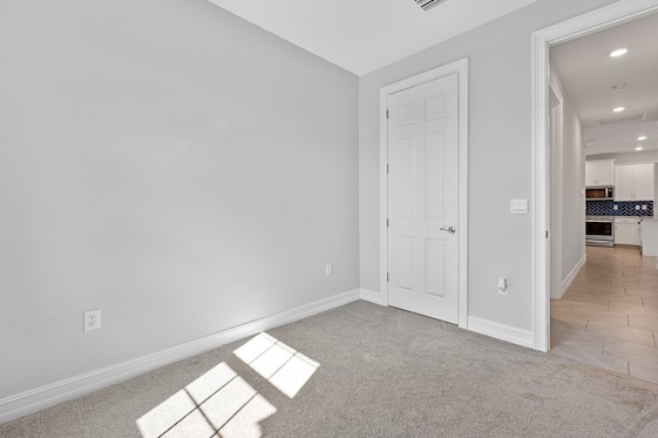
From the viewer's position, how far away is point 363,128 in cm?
368

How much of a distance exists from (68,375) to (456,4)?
3671 millimetres

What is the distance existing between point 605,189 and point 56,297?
11.2m

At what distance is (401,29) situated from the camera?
2.69 m

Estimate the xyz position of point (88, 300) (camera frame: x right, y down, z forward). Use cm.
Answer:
(-147, 49, 198)

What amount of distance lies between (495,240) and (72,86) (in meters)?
3.20

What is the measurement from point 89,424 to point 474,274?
281cm

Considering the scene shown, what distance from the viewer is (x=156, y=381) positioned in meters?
2.10

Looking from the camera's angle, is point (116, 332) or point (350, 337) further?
point (350, 337)

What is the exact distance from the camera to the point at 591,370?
6.73 ft

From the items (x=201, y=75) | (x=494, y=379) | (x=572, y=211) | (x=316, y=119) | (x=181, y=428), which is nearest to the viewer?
(x=181, y=428)

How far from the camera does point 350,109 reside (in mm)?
3615

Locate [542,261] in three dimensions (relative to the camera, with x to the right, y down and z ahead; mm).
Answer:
(1647, 320, 2321)

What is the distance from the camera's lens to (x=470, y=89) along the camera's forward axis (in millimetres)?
2681

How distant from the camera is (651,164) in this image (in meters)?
7.47

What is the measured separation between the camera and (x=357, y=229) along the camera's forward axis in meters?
3.77

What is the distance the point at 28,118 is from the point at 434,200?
302 centimetres

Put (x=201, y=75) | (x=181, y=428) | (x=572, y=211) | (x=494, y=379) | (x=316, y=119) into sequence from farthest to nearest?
(x=572, y=211) → (x=316, y=119) → (x=201, y=75) → (x=494, y=379) → (x=181, y=428)

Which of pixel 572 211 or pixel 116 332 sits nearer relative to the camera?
pixel 116 332

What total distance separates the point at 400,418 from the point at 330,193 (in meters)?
2.26

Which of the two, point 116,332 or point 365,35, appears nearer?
point 116,332

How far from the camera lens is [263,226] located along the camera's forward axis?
284 cm

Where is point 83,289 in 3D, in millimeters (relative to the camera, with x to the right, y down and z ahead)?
(-1487, 423, 1964)
